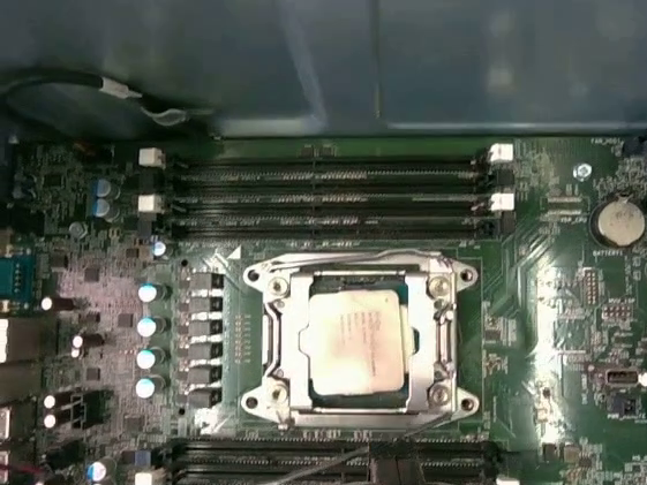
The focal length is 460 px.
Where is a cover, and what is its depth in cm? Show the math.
Pixel: (431, 335)
Endpoints: (261, 340), (454, 340)
Span in the image = 454 - 261 = 193 px
Real span: about 8.3 cm
Distance = focal length * real span / span in the image = 460 * 8.3 / 193 = 19.8 cm
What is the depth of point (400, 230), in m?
0.20
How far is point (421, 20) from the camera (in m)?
0.13
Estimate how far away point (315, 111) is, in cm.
18.7
